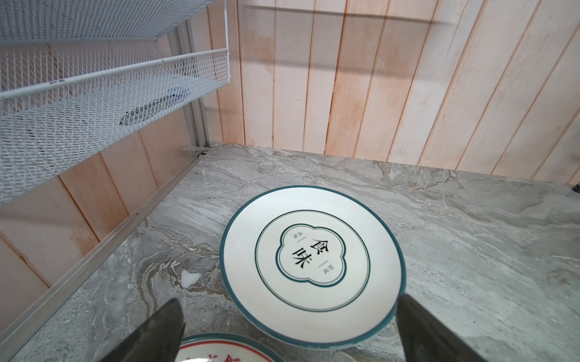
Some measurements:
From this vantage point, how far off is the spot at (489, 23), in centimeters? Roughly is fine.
It's 34cm away.
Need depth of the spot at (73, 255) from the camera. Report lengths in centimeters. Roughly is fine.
Looks like 25cm.
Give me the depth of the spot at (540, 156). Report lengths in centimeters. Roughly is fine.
42cm.
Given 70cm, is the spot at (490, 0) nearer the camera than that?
Yes
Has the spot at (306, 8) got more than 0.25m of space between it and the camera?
Yes
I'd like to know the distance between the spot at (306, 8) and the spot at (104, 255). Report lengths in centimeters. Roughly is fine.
Estimated: 44cm.
